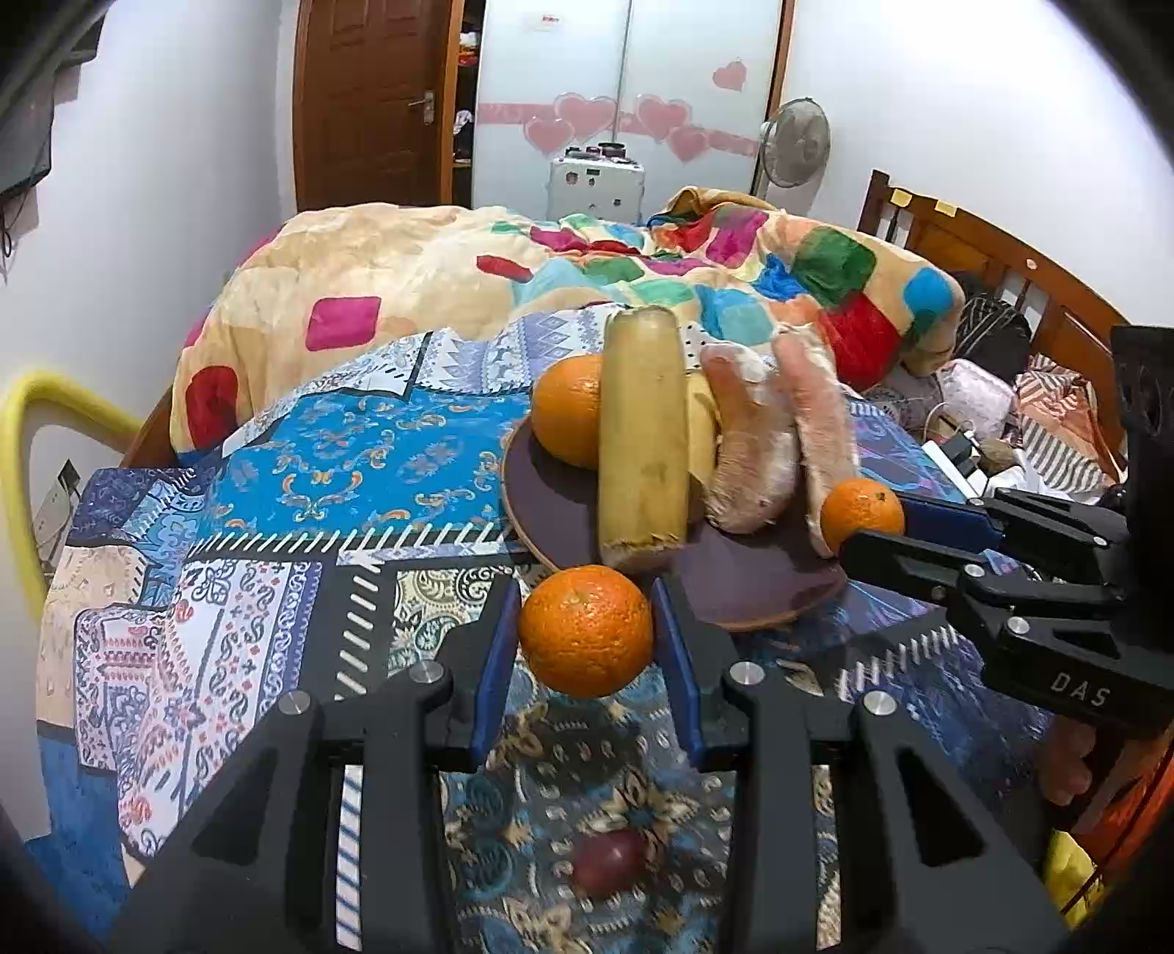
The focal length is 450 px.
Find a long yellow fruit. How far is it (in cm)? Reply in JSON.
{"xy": [642, 382], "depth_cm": 17.6}
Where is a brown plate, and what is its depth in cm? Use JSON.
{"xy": [764, 577], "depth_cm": 19.2}
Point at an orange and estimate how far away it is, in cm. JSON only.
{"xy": [585, 624], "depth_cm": 10.4}
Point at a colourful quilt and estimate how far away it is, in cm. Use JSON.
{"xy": [344, 282], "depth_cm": 48.1}
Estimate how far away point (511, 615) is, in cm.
10.2
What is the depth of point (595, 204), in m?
1.47
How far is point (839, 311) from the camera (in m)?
0.61
